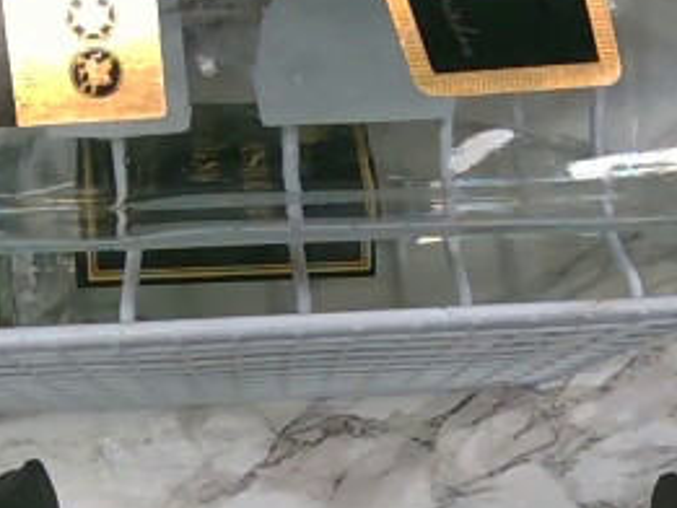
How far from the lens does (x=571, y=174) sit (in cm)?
20.9

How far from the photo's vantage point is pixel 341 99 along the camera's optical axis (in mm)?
202

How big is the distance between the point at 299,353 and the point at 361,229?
0.154 feet

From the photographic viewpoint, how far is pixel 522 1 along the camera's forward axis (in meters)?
0.201

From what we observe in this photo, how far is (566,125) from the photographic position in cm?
20.5

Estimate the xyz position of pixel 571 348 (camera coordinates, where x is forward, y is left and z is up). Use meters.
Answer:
(0.263, -0.061, -0.025)

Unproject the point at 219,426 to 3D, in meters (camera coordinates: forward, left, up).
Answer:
(0.358, 0.042, -0.061)

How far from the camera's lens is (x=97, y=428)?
1.164ft

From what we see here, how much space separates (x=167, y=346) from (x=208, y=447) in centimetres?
14.4

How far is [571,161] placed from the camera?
20.8cm

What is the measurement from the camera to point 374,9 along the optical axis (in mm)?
201

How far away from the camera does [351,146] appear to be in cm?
20.4

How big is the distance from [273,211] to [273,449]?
0.549 feet

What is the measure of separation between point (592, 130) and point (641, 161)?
13mm

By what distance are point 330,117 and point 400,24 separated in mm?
22

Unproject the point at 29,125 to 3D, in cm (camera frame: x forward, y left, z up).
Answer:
(19.9, 5.8, 2.4)

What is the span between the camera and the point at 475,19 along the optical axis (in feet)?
0.658
